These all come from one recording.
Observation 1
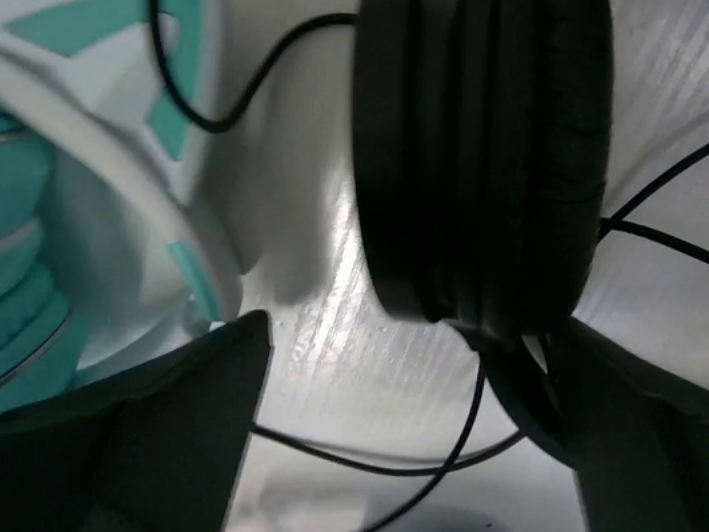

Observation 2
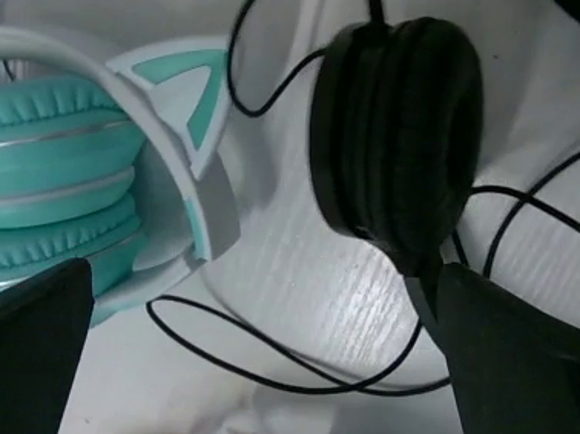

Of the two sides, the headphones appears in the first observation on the right.
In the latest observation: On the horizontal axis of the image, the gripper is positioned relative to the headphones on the right.
